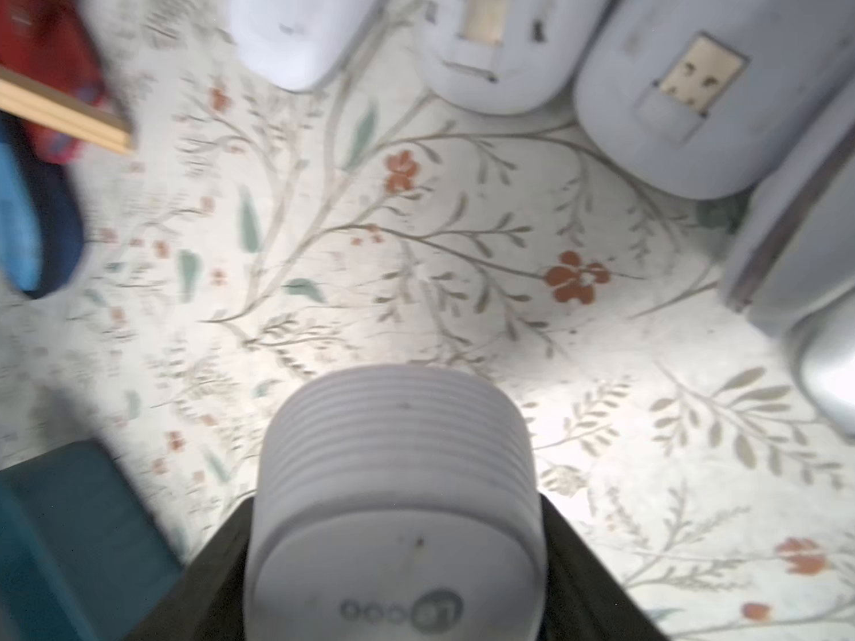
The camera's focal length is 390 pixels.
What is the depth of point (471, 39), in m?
0.11
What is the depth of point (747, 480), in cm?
12.3
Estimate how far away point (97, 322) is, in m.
0.29
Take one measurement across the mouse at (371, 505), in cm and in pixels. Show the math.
Real size ≈ 5.2 cm
Opposite edges: (253, 505), (540, 505)
Size in pixels = 540 - 253 = 287 px
